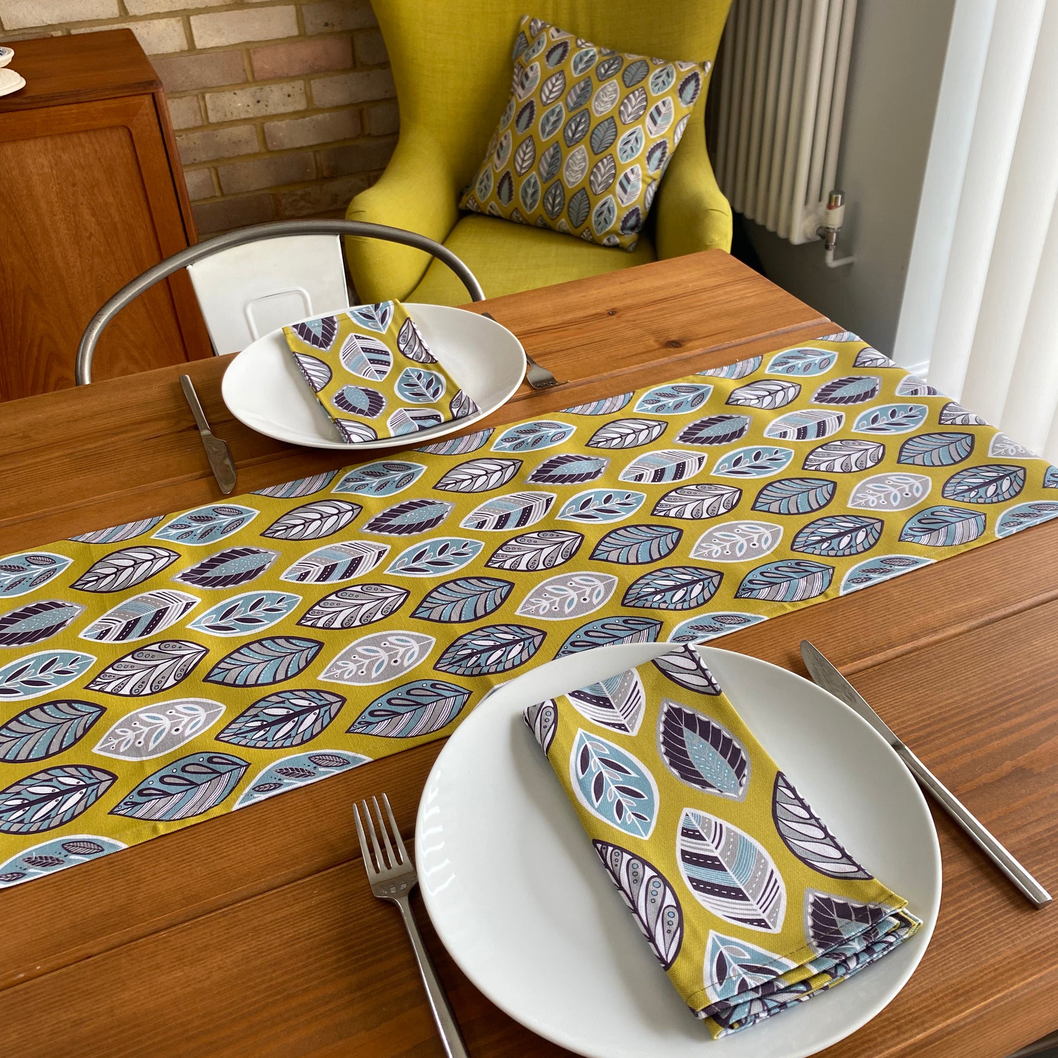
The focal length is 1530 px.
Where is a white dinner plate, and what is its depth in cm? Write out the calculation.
Location: (304, 416)
Opposite edges: (225, 403), (524, 354)
Size in the image = √((524 - 225)² + (403 - 354)²) = 303 px
Real size ≈ 24.3 cm
Depth = focal length × real size / size in the image = 1530 × 24.3 / 303 = 122.7 cm
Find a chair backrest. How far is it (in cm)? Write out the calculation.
Location: (262, 299)
Opposite edges: (85, 328), (437, 242)
Size in the image = √((437 - 85)² + (328 - 242)²) = 362 px
Real size ≈ 35.4 cm
Depth = focal length × real size / size in the image = 1530 × 35.4 / 362 = 149.6 cm
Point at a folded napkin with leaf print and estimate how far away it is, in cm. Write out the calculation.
Location: (712, 844)
Opposite edges: (588, 685), (829, 987)
Size in the image = √((829 - 588)² + (987 - 685)²) = 386 px
Real size ≈ 21.9 cm
Depth = focal length × real size / size in the image = 1530 × 21.9 / 386 = 86.8 cm
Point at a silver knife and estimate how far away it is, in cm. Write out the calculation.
Location: (923, 775)
Opposite edges: (801, 641), (1046, 903)
Size in the image = √((1046 - 801)² + (903 - 641)²) = 359 px
Real size ≈ 21.2 cm
Depth = focal length × real size / size in the image = 1530 × 21.2 / 359 = 90.4 cm
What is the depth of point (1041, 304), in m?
1.76
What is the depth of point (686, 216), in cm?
190.6
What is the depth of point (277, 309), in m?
1.53
